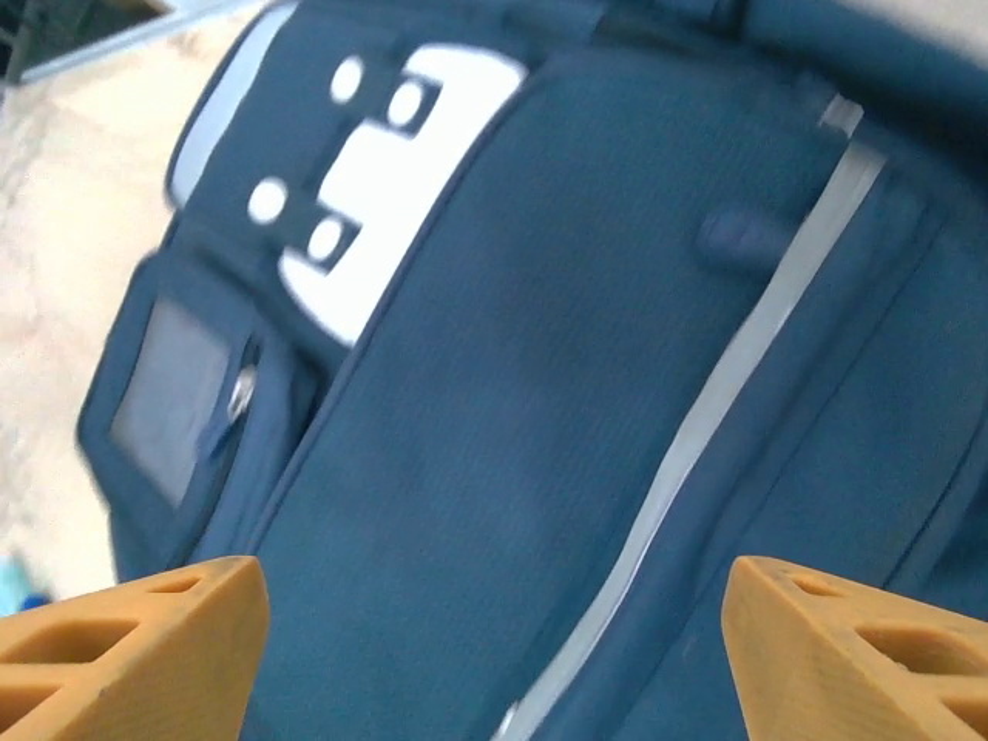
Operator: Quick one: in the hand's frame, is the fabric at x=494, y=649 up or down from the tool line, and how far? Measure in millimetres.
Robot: 66 millimetres down.
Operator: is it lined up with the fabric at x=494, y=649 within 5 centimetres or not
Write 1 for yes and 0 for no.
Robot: 0
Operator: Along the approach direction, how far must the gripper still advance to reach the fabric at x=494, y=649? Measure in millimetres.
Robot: Approx. 44 millimetres.
